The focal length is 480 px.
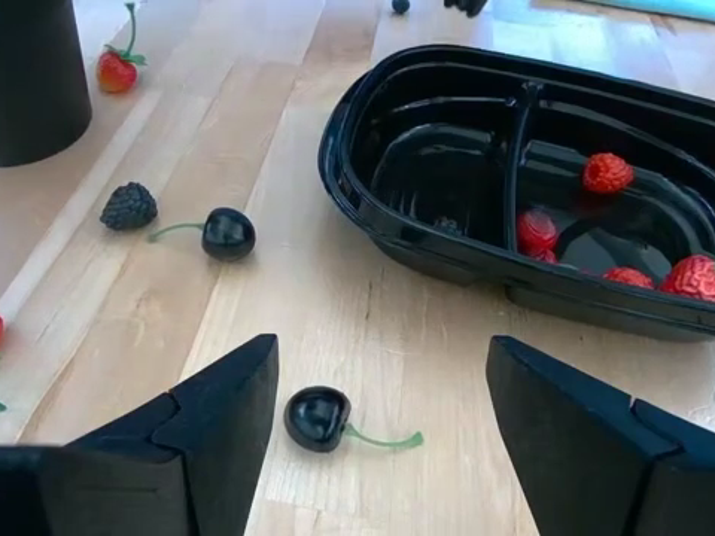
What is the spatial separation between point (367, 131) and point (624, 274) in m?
0.148

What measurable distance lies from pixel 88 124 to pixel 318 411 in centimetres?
23.3

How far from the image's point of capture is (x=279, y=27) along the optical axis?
0.373 metres

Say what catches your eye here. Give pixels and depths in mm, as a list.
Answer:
- blackberry (131, 206): 235 mm
- dark cherry (316, 417): 179 mm

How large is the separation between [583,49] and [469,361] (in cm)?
30.8

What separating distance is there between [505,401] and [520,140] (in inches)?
7.67

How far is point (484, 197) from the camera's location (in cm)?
26.1

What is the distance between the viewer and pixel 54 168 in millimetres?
265

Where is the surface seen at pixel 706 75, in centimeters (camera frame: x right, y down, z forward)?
(27.5, -15.2, 38.6)

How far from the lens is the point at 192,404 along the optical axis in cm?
7.0

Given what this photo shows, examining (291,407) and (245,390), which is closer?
(245,390)

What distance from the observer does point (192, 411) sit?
0.224 feet

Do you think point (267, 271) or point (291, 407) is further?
point (267, 271)

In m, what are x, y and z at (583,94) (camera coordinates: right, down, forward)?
(0.129, -0.099, 0.279)

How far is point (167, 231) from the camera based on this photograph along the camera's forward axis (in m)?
0.246

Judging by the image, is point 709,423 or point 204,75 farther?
point 204,75

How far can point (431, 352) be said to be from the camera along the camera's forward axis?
0.220 metres

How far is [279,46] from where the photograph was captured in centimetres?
35.7
